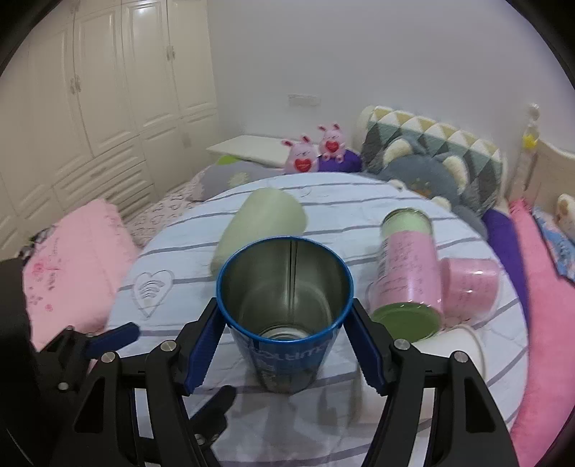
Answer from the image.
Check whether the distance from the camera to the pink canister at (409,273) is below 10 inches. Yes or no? Yes.
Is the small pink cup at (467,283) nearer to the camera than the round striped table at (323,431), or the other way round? Looks like the round striped table.
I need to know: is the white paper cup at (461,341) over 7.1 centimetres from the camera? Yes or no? Yes.
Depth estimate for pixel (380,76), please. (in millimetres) Looks like 800 millimetres.
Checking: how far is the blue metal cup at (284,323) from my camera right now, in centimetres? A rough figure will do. It's about 16 centimetres away.
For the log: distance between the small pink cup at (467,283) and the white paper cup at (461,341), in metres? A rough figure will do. It's about 0.08 metres.
